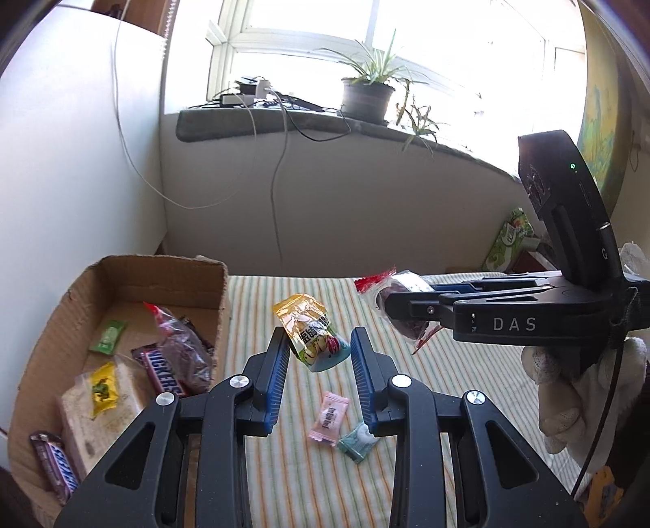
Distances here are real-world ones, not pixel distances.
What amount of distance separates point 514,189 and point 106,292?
1.153 metres

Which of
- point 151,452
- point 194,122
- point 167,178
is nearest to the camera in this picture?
point 151,452

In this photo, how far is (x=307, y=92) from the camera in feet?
3.457

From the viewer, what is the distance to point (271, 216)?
60.7 cm

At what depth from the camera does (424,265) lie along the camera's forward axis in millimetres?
824

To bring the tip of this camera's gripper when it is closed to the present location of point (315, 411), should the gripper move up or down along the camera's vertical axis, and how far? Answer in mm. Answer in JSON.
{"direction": "down", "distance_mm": 83}

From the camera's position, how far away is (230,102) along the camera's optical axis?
49.6cm

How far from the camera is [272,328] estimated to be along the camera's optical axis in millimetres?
246

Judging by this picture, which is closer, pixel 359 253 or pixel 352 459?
pixel 352 459

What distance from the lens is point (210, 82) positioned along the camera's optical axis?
849 millimetres

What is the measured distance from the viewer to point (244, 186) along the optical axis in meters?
0.550

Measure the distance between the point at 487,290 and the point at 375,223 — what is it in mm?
542

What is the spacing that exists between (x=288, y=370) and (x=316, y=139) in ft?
1.437

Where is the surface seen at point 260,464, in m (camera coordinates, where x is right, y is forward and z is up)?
(-0.044, 0.138, -0.143)

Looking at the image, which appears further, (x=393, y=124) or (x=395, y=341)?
(x=393, y=124)

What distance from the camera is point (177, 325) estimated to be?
15.7 centimetres

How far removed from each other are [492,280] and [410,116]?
1.365 ft

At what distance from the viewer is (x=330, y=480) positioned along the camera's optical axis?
135 millimetres

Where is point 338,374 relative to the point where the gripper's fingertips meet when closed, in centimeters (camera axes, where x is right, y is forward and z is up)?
(1.7, 8.5, -6.2)

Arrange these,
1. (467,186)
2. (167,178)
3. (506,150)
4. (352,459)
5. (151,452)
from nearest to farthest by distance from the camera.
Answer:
(151,452)
(352,459)
(167,178)
(467,186)
(506,150)

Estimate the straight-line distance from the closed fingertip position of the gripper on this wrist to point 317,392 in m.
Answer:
0.098

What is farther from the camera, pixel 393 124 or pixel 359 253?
pixel 359 253

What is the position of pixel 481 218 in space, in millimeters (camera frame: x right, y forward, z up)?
(590, 762, 186)

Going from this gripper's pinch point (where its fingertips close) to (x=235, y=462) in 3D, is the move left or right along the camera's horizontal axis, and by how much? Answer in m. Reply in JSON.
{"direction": "left", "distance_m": 0.020}

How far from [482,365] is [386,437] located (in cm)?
15.6

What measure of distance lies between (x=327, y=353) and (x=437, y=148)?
2.231ft

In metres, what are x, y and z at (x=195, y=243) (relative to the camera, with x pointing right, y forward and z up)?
(-0.336, 0.615, 0.070)
